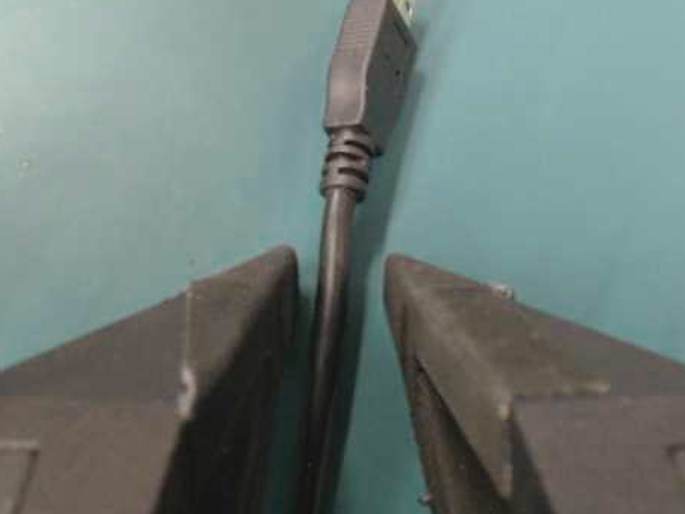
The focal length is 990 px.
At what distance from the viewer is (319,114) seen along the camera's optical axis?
17.2 cm

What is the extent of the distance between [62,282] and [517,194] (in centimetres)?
7.8

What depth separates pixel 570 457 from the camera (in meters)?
0.09

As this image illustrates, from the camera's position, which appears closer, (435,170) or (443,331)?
(443,331)

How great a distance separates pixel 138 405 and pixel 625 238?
0.10 meters

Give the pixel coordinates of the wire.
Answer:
(335, 226)

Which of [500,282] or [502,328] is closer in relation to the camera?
[502,328]

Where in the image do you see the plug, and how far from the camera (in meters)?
(372, 67), 0.157 meters

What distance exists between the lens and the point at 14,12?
17.1 cm

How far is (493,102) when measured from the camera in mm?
178

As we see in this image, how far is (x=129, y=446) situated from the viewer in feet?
0.28

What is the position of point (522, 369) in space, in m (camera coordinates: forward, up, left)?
(0.103, -0.012, -0.018)

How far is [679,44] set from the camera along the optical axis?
0.19 m

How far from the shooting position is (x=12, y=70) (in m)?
0.17

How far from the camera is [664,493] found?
8.0 cm

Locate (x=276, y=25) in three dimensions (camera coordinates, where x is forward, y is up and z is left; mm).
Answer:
(178, 42, 12)

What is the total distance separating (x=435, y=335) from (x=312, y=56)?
77 millimetres

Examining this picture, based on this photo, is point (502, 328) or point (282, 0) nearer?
point (502, 328)
